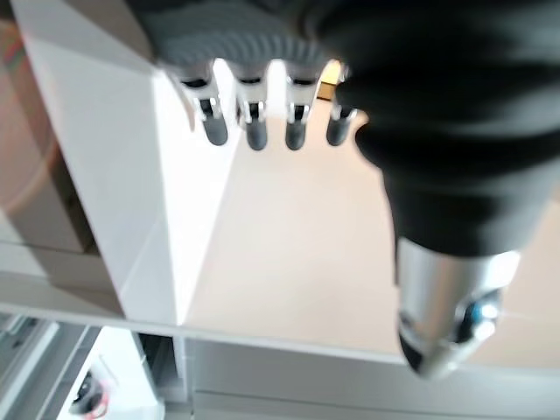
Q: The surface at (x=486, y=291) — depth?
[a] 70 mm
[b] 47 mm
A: [a]
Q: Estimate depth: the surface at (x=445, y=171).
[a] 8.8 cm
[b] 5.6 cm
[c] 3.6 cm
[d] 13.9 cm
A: [b]
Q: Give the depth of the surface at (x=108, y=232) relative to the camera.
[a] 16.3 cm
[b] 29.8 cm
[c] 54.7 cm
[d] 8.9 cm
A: [a]
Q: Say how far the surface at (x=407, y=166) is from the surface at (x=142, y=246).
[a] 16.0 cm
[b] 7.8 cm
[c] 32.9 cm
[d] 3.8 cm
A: [a]
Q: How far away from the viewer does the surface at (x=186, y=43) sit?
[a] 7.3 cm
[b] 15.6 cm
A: [a]
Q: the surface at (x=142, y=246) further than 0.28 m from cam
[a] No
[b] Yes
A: [a]
